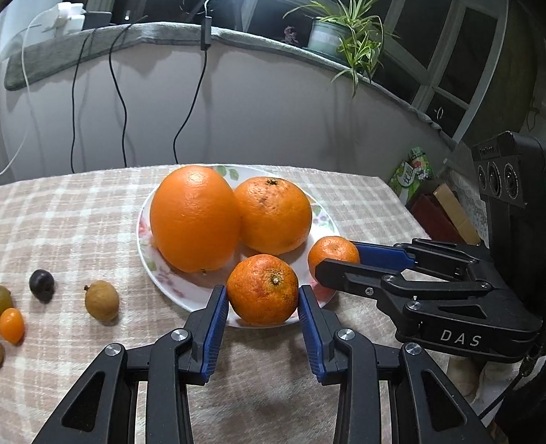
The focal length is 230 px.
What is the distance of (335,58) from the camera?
1.415ft

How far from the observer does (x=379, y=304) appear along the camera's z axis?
109mm

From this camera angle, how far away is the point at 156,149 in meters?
0.41

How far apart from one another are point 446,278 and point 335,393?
0.12 m

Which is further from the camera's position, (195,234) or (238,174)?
(238,174)

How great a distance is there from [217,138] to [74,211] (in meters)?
0.34

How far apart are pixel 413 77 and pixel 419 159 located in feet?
4.17

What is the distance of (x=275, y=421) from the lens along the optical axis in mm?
106

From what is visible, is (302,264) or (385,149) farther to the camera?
(385,149)

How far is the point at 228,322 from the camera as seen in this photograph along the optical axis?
0.399 feet

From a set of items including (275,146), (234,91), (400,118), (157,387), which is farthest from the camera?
(400,118)

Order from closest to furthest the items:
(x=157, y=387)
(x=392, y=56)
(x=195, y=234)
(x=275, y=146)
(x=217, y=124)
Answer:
(x=157, y=387)
(x=195, y=234)
(x=217, y=124)
(x=275, y=146)
(x=392, y=56)

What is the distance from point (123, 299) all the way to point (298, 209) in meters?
0.15

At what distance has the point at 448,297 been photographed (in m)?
0.08

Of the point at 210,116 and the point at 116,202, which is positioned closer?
the point at 116,202

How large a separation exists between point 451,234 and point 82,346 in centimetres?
92.2

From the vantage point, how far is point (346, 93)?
1.569ft

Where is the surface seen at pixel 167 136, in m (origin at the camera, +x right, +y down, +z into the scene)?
(-0.211, -0.177, 0.406)

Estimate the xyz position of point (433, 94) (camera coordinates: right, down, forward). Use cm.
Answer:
(140.8, -112.3, 138.2)

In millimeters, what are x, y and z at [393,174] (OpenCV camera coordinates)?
(468, -186, 783)

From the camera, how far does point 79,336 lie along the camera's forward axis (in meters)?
0.10

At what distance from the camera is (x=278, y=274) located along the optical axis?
0.11 m

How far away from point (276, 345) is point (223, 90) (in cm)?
43.0
